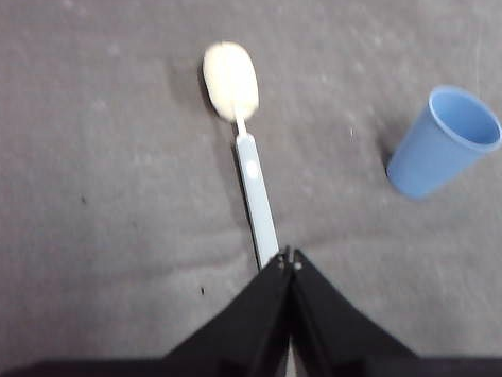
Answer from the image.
Operator: The grey handle — how far ahead of the fingertips along the approach axis?
Robot: ~315mm
